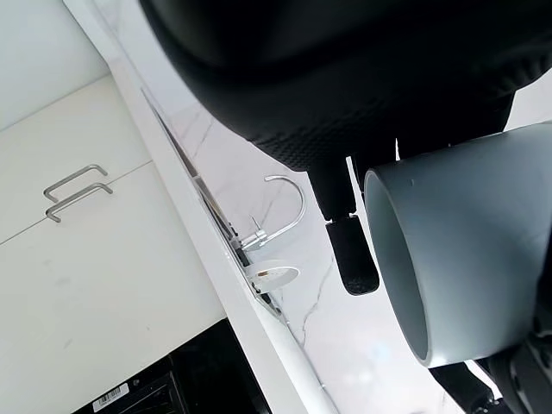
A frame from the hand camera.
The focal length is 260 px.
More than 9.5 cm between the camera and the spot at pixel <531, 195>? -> nope
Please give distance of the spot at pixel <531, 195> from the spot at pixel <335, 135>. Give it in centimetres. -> 5.0
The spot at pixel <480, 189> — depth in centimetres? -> 6.6
